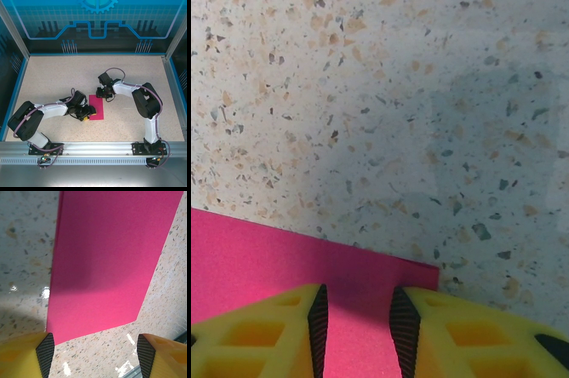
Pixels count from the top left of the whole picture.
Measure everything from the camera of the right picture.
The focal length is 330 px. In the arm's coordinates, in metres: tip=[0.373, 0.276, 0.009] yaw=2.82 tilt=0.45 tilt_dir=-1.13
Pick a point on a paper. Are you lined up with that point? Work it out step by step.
Paper: pixel (229, 258)
Spot straight below the gripper: (365, 297)
Offset right in the image: about -0.046 m
Offset up in the image: about 0.006 m
Image right, in the arm's axes = (cos(yaw), sin(yaw)) = (cos(2.82), sin(2.82)) = (-0.949, 0.316)
Image up, in the arm's axes = (-sin(yaw), cos(yaw)) = (-0.316, -0.949)
Move = offset right * image right + offset up * image up = -0.046 * (-0.949, 0.316) + 0.006 * (-0.316, -0.949) = (0.042, -0.020) m
New position = tip + move = (0.373, 0.276) + (0.042, -0.020) = (0.415, 0.256) m
Distance to move = sqrt(0.042^2 + (-0.020)^2) = 0.047 m
Lined up (within 0.02 m)? 0.047 >= 0.02, so no
